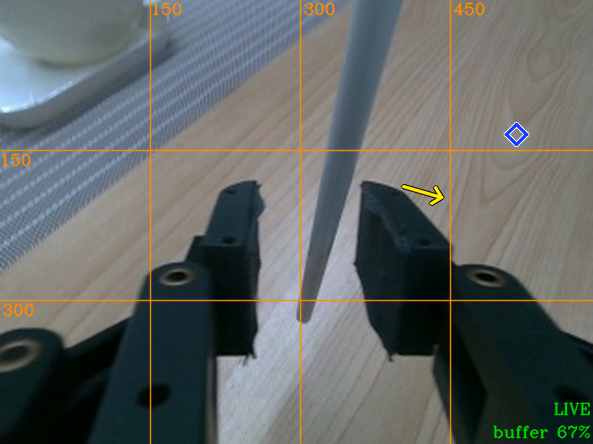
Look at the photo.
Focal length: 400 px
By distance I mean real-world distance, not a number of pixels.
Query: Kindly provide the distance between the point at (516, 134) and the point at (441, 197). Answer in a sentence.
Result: It's about 2.9 inches.
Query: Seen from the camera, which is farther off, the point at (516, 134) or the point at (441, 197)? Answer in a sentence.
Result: The point at (516, 134) lies farther out.
